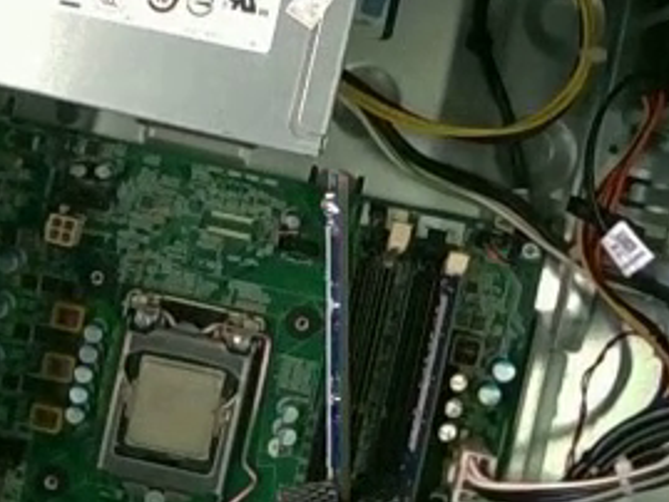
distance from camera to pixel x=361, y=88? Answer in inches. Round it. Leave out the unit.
13
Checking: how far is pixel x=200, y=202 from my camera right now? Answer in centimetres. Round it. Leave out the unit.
35
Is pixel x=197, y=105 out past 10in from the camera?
No
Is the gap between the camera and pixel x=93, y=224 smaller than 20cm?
No
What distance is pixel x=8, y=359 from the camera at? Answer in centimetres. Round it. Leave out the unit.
35
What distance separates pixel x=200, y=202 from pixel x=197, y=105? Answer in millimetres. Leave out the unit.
144
